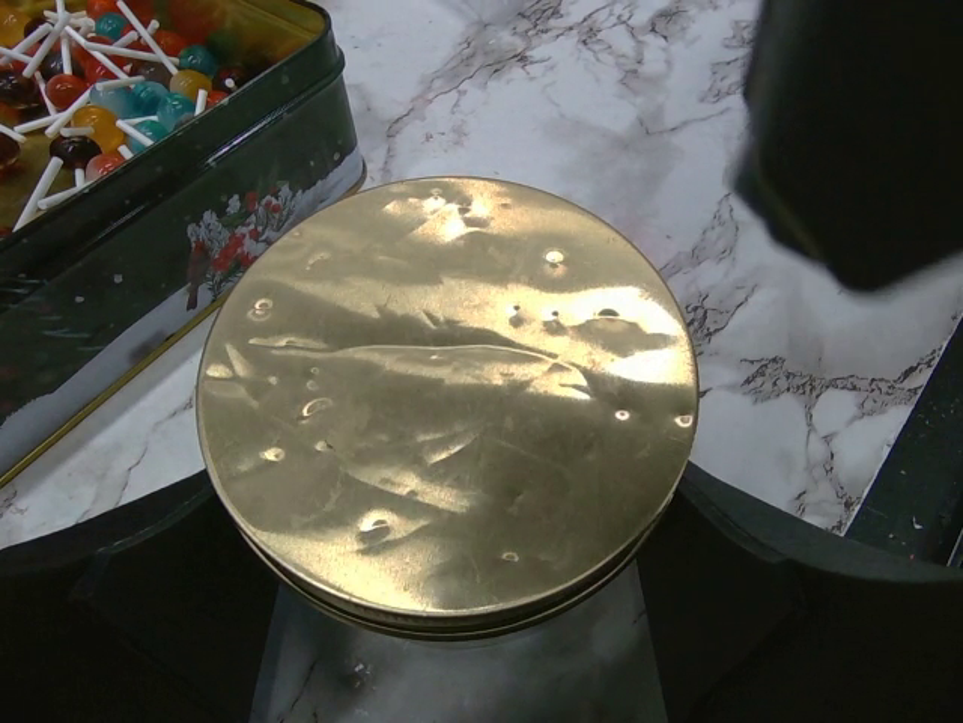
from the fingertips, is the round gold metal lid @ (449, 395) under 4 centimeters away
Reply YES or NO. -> NO
